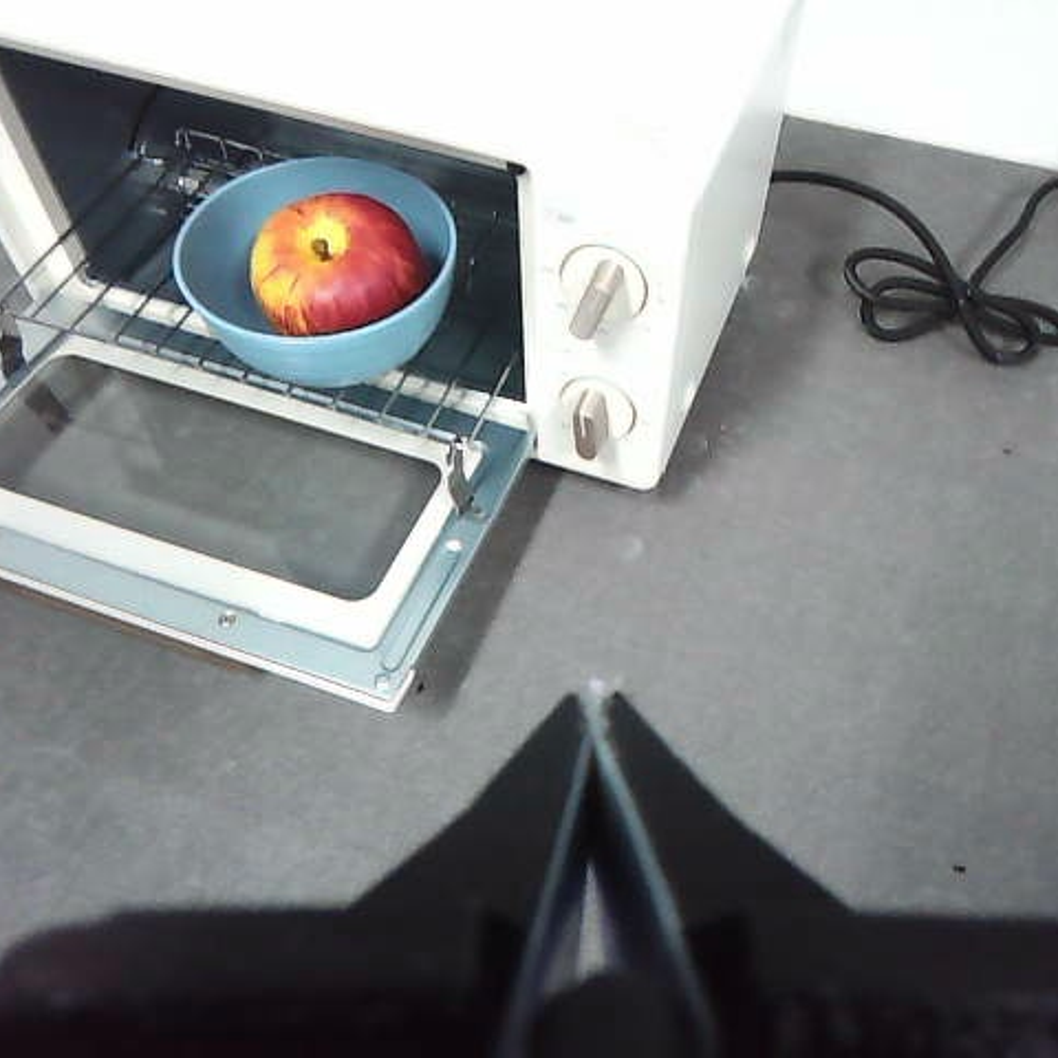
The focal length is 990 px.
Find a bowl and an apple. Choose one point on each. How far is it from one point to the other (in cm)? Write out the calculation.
Bowl: pixel (214, 241), depth ≈ 45.3 cm
Apple: pixel (338, 258), depth ≈ 41.8 cm
Offset in the image plane ≈ 6.7 cm
Depth offset = 45.3 - 41.8 = 3.5 cm
Straight-line distance = √(offset in the image plane² + depth offset²) = √(6.7² + 3.5²) = 7.6 cm
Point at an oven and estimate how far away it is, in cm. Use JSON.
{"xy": [283, 527], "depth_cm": 51.3}
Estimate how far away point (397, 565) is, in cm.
45.2
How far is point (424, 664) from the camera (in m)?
0.47
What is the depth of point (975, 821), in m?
0.44
